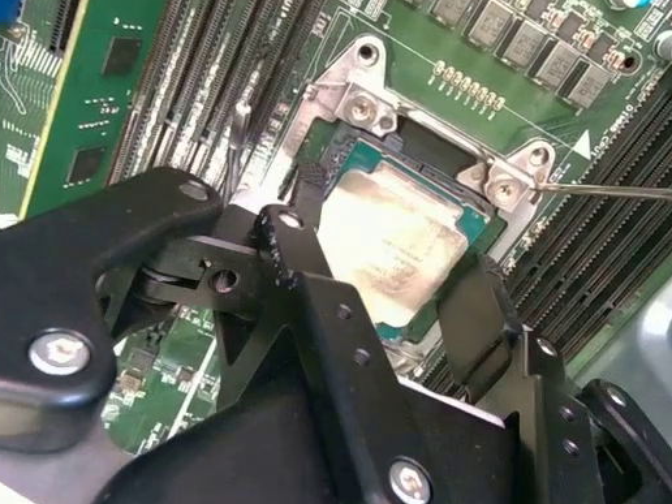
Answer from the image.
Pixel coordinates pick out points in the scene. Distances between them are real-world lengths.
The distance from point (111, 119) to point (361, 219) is 7.0 centimeters.
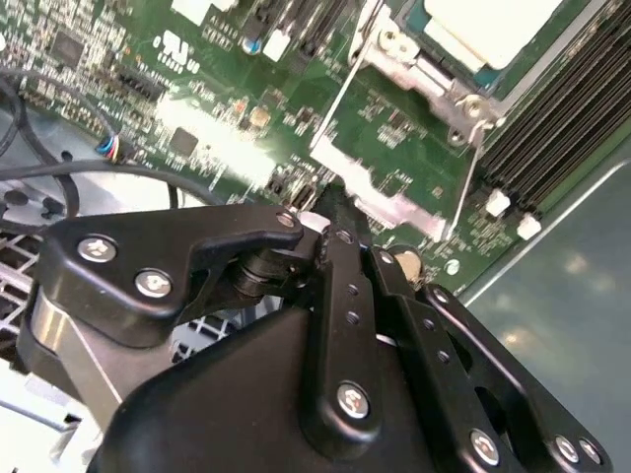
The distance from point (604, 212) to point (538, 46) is 7.7 centimeters.
